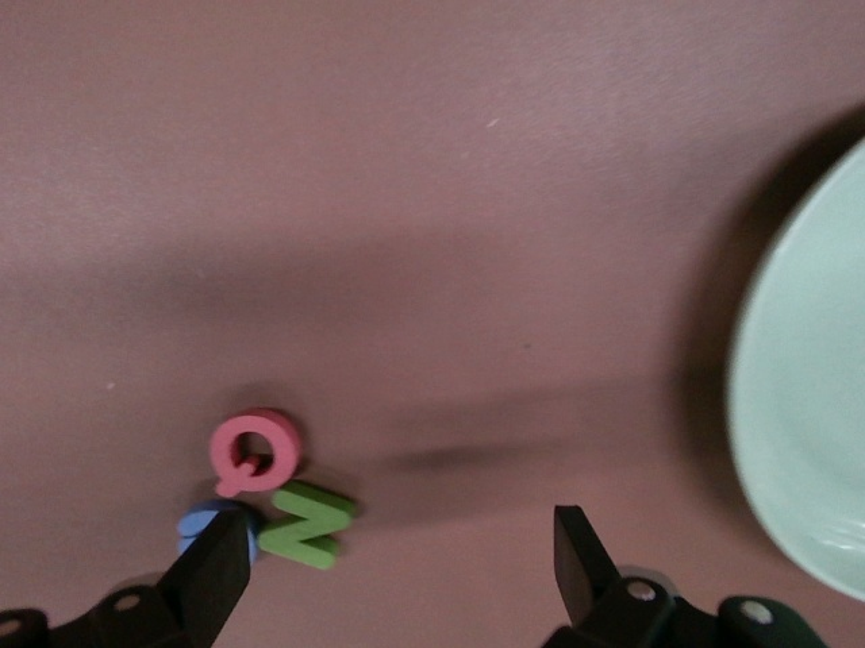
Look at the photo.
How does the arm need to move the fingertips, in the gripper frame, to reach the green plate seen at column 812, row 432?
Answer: That's 0.157 meters to the right, 0.014 meters up and 0.036 meters forward.
